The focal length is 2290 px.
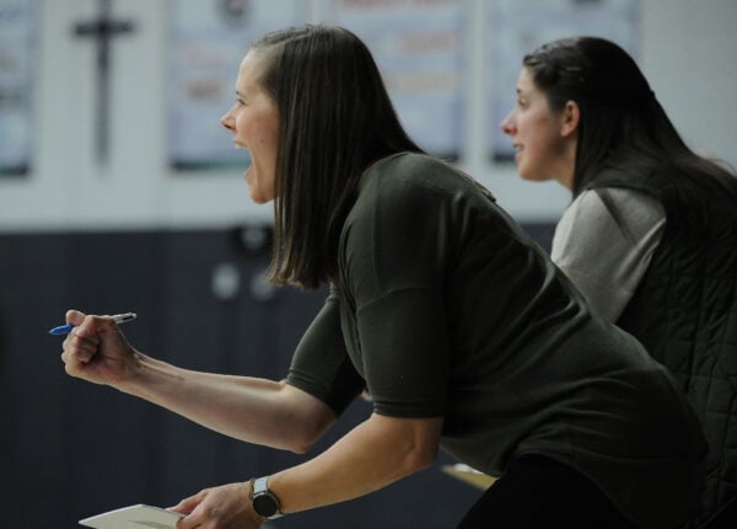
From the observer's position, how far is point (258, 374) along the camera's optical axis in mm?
9219

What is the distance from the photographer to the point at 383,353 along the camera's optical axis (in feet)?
8.73

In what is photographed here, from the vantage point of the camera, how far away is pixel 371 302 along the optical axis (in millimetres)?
2678

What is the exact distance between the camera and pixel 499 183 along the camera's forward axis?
28.3ft

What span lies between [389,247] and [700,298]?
1.07m

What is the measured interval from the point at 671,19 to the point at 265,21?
1.97 metres

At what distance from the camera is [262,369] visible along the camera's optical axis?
9.19 m

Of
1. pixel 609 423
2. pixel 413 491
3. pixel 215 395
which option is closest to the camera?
pixel 609 423

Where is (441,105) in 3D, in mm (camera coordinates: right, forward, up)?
(283, 8852, 616)

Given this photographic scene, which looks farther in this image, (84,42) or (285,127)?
(84,42)

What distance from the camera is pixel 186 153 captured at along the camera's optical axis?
959 cm

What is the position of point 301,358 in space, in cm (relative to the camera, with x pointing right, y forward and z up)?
(-11, 364, -15)

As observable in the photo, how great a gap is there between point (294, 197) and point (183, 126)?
6739mm

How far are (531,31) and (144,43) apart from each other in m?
1.98

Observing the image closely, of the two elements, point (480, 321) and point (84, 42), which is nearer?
point (480, 321)

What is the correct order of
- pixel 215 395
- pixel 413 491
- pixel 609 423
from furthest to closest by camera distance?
1. pixel 413 491
2. pixel 215 395
3. pixel 609 423

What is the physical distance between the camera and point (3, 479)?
9.87 meters

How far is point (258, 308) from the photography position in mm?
9250

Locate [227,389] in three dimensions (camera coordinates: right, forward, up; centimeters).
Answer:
(-22, 358, -20)

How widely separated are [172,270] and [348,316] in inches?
262

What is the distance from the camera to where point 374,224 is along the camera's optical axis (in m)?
2.70

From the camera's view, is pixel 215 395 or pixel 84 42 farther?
pixel 84 42

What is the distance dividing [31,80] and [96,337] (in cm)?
687
